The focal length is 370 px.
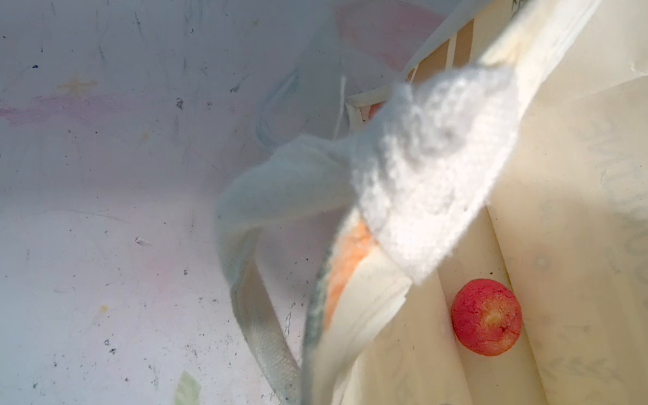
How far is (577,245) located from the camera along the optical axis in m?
0.243

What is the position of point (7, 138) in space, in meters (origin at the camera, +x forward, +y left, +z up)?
(0.280, 0.198, 0.039)

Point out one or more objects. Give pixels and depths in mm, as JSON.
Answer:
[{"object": "white handle", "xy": [435, 172], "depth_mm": 57}]

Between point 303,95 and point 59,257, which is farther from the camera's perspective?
point 303,95

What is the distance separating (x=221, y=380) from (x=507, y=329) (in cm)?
21.0

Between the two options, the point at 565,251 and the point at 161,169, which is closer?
the point at 565,251

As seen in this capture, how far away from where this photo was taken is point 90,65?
297 mm

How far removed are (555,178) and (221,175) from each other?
0.805ft

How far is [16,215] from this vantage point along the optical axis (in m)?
0.273

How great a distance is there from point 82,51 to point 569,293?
0.385m

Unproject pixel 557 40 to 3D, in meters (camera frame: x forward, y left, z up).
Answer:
(0.062, -0.042, 0.027)

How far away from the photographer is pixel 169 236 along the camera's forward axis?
0.285 metres

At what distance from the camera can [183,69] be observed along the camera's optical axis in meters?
0.308

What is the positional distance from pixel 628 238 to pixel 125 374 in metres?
0.336

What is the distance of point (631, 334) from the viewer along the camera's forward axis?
0.727 feet

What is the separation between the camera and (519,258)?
281mm

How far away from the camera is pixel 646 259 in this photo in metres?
0.211

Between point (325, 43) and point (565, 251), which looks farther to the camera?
point (325, 43)
